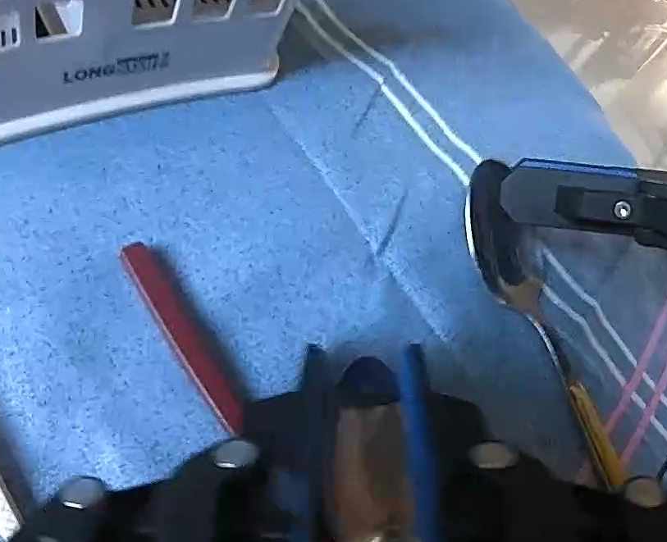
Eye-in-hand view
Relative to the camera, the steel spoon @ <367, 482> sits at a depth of 11.5 cm.
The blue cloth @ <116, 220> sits 13.2 cm from the camera.
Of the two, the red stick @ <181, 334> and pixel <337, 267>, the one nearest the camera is the red stick @ <181, 334>.
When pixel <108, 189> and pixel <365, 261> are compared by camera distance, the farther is pixel <365, 261>.
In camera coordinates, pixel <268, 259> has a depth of 14.5 cm.
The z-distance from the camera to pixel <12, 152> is 12.7 cm.
